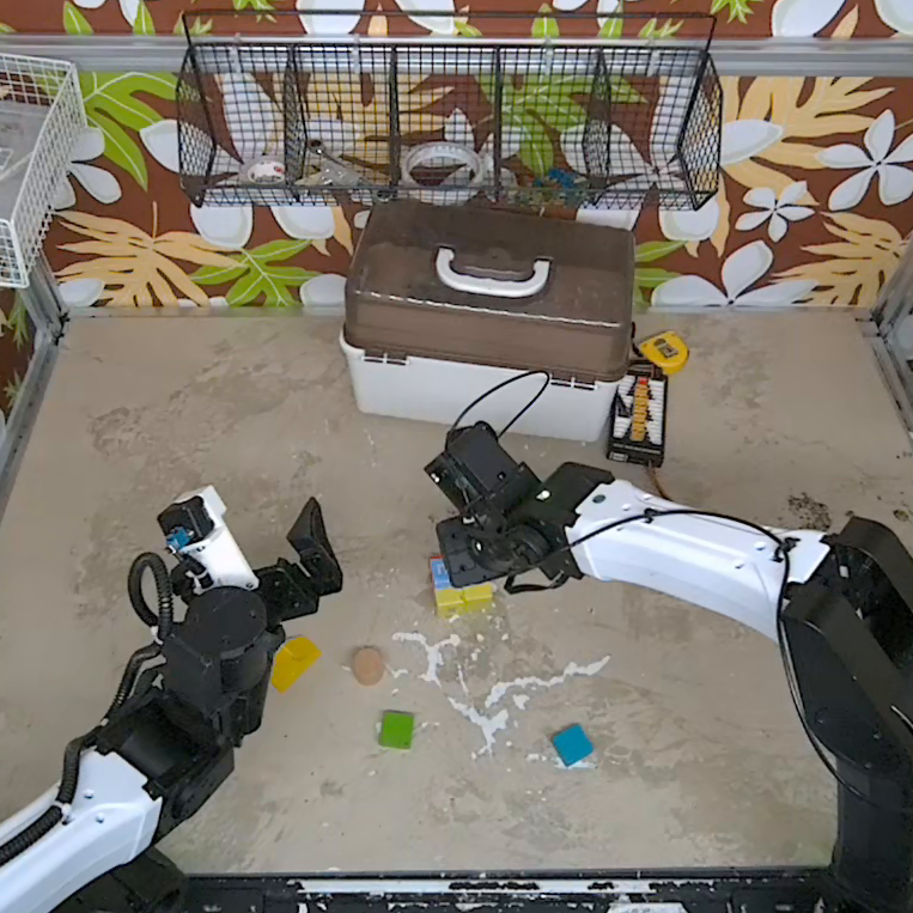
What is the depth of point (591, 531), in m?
0.627
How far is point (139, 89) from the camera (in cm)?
99.5
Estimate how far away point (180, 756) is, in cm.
61.4
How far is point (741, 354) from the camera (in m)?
1.186
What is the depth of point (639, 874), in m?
0.804
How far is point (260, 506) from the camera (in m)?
1.033
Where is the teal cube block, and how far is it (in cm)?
(573, 744), 86.3 cm
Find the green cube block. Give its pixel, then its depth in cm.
(396, 728), 87.1 cm
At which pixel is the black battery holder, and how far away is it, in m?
(639, 411), 1.103 m
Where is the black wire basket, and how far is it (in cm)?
(397, 110), 98.5 cm
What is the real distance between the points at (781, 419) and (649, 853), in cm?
56.5
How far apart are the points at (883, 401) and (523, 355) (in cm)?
52.9
